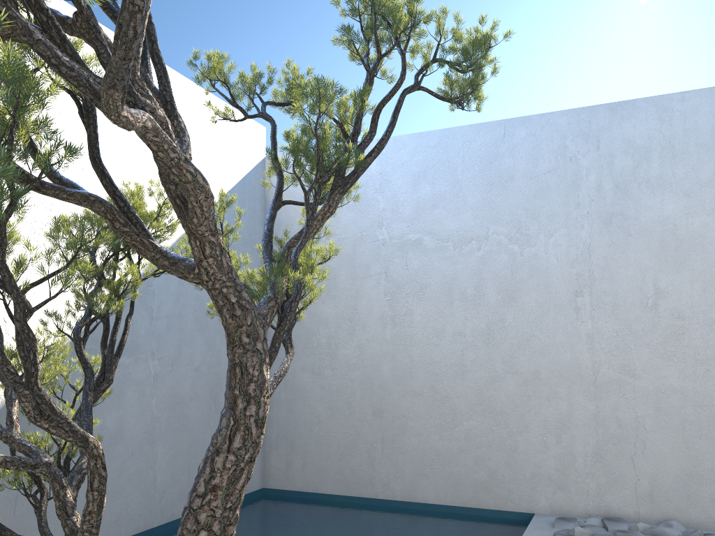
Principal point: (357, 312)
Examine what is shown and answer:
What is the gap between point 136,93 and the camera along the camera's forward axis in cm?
147

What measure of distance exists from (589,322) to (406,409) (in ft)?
4.68

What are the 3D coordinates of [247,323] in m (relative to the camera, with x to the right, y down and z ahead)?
(-0.32, 0.03, 1.79)

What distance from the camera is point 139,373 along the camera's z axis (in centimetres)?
379

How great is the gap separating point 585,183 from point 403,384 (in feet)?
6.23

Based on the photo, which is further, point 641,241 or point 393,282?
point 393,282

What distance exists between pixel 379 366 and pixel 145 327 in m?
1.73

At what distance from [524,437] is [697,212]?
71.8 inches

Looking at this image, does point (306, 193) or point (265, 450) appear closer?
point (306, 193)

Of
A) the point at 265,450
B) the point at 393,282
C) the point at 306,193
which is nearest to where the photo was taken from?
the point at 306,193

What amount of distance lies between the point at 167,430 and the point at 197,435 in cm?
32

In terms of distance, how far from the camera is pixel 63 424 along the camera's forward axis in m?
1.67

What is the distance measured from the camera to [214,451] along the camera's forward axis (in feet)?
5.51

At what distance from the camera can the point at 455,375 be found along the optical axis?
175 inches

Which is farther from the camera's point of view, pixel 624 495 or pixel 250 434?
pixel 624 495

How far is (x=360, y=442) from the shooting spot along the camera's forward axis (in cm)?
471

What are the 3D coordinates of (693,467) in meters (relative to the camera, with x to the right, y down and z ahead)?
(2.07, 0.95, 3.81)

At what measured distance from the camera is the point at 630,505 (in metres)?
3.94

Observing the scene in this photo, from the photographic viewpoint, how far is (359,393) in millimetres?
4733

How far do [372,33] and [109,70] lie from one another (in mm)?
1235

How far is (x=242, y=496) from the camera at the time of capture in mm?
1697

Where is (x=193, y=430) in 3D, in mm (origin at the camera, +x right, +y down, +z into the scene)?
(-1128, 806, 4236)

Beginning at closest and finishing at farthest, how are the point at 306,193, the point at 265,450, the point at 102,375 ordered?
the point at 306,193 → the point at 102,375 → the point at 265,450
